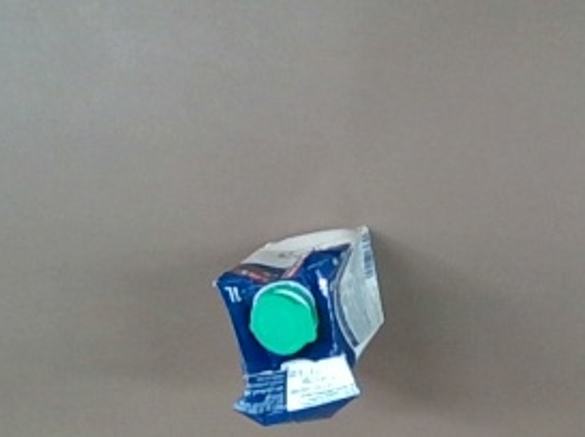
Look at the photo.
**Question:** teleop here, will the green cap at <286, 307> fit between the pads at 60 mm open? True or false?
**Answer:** true

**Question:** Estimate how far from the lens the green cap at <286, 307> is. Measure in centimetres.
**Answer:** 40.9 cm

